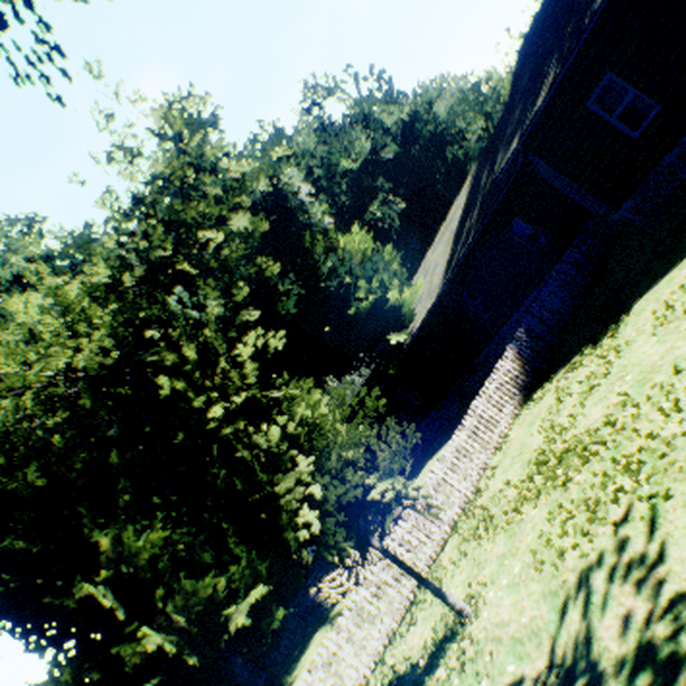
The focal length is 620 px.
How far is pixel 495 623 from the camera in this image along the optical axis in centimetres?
857

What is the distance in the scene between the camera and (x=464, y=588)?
11094 mm

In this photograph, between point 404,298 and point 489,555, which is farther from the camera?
point 404,298

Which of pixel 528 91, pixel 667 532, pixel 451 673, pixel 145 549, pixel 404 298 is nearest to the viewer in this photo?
pixel 667 532

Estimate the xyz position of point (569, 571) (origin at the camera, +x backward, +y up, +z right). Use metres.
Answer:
(-7.46, -2.89, 2.88)

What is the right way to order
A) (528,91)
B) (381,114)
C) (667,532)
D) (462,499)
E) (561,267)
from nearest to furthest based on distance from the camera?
(667,532) → (462,499) → (528,91) → (561,267) → (381,114)

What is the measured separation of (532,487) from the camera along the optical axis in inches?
441

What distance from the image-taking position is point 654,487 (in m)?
6.86

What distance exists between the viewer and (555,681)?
21.7 feet

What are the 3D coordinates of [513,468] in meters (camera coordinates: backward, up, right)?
(-13.76, -2.90, 3.94)

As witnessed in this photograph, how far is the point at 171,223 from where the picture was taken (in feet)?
100

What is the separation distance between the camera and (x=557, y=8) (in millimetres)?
17284

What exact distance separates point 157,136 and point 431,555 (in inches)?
960

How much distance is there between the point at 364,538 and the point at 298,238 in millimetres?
25179

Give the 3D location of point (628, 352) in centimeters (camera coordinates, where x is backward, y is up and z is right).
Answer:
(-1133, -20, 546)

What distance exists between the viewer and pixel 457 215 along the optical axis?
3040cm

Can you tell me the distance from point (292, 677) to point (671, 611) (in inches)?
925

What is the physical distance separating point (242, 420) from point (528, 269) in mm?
19081

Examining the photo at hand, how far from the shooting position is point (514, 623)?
8.16m

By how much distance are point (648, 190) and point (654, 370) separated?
9258 mm

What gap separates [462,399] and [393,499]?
83.6 feet

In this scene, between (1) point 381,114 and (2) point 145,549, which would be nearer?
(2) point 145,549

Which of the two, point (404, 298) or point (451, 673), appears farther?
point (404, 298)
